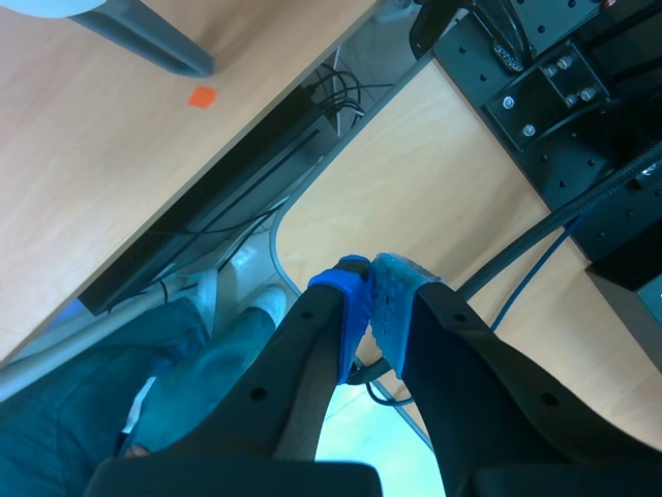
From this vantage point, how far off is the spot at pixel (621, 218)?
around 36.5 cm
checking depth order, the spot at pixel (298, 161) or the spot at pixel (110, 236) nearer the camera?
the spot at pixel (110, 236)
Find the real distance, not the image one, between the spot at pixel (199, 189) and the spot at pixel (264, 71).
around 22.0 cm
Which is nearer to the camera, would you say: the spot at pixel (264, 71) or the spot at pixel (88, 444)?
the spot at pixel (264, 71)
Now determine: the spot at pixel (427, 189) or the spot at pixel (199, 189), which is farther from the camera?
the spot at pixel (199, 189)
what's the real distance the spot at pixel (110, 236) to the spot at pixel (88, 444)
around 61.1 cm
